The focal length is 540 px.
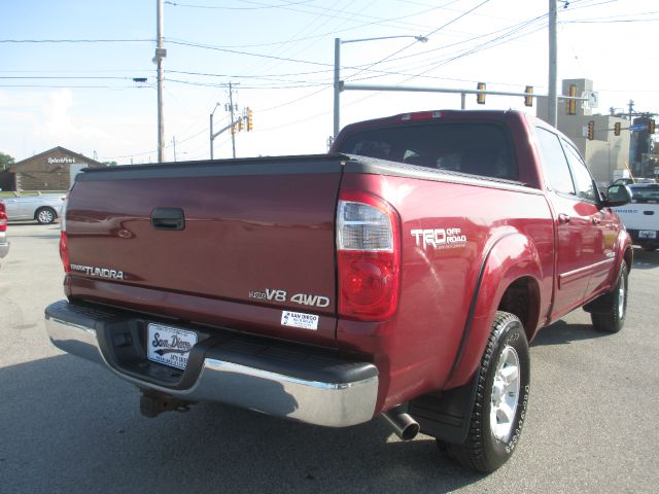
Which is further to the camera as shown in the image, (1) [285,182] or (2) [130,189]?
(2) [130,189]

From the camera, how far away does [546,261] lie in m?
3.51

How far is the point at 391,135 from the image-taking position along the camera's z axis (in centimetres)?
431

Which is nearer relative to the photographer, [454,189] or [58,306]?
[454,189]

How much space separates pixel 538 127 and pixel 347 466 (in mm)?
2732

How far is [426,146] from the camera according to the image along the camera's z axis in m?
4.14

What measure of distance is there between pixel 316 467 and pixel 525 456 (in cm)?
123

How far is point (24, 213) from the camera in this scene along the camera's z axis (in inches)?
840

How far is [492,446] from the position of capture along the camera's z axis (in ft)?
9.36

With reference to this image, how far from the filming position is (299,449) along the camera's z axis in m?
3.23

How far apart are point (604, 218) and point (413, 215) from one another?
143 inches

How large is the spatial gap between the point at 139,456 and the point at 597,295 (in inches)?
170

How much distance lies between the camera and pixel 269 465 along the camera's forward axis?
9.98ft

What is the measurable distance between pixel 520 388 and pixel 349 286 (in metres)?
1.65

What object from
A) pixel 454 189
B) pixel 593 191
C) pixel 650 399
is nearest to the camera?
pixel 454 189

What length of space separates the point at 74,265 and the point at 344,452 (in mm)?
1935

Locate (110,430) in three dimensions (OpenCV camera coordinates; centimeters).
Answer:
(-139, 117, 345)

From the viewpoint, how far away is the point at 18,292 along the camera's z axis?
7.73m

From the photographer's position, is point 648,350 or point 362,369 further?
point 648,350

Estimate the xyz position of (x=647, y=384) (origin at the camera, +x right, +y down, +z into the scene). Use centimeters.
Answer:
(255, 110, 436)

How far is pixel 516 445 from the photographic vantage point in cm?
316

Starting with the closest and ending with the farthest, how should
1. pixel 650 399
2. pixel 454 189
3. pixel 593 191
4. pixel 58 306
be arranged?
1. pixel 454 189
2. pixel 58 306
3. pixel 650 399
4. pixel 593 191

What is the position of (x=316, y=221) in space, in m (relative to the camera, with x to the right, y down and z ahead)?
(-0.05, -0.10, 2.20)
